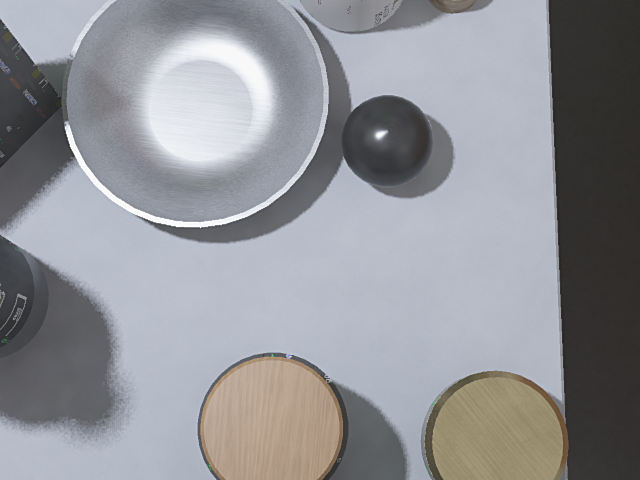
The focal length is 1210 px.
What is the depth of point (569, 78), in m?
1.593
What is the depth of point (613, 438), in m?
1.523
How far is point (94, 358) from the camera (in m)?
0.752
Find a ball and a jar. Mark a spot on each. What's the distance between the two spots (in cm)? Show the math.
Ball: at (387, 141), depth ≈ 71.7 cm
Jar: at (272, 421), depth ≈ 64.8 cm
Gap in the image plane ≈ 16.8 cm
Depth gap = 71.7 - 64.8 = 6.9 cm
Total distance = √(gap in the image plane² + depth gap²) = √(16.8² + 6.9²) = 18.2 cm
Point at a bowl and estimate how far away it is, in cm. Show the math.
Position in the image: (195, 106)
Edges: (63, 113), (327, 113)
Span in the image = 327 - 63 = 264 px
Real span ≈ 16.0 cm
Depth = focal length · real span / span in the image = 1210 · 16.0 / 264 = 73.3 cm
